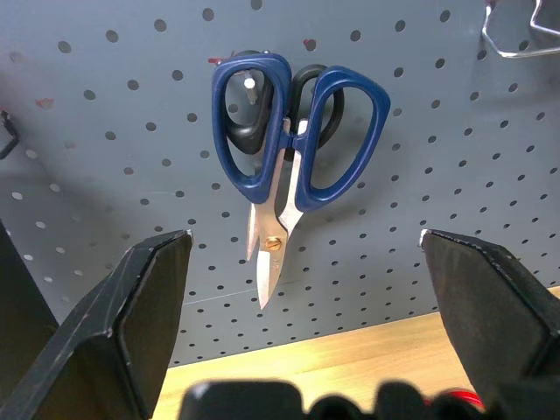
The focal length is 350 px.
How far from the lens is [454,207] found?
26.5 cm

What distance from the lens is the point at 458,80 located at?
20.3cm

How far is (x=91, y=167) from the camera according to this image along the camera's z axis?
0.691 feet

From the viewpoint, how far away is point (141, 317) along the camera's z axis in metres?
0.070

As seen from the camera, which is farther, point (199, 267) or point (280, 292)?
point (280, 292)

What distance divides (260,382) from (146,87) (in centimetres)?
17.8

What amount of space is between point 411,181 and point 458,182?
0.121ft

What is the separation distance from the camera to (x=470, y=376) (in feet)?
0.272

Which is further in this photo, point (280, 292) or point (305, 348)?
point (305, 348)

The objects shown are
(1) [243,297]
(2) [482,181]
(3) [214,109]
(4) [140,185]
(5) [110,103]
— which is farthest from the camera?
(1) [243,297]

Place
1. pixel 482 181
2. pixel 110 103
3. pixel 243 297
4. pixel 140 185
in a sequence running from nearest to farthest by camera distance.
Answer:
pixel 110 103 < pixel 140 185 < pixel 482 181 < pixel 243 297

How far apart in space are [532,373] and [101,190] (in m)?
0.230

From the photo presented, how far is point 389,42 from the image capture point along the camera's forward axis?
185 millimetres

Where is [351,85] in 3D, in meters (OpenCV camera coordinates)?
(0.033, -0.057, 0.156)

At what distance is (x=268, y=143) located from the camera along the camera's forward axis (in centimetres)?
17.3

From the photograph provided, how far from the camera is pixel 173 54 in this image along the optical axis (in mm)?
176

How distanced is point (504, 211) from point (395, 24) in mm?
180

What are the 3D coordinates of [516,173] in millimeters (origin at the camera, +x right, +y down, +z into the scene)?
(174, -28, 251)

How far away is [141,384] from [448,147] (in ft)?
0.748

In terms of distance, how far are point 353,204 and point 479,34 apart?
12.6 cm

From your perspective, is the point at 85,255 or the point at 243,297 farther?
the point at 243,297

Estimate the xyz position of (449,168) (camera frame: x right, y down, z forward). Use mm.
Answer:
(119, -31, 241)

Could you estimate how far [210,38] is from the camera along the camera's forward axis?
0.173 metres
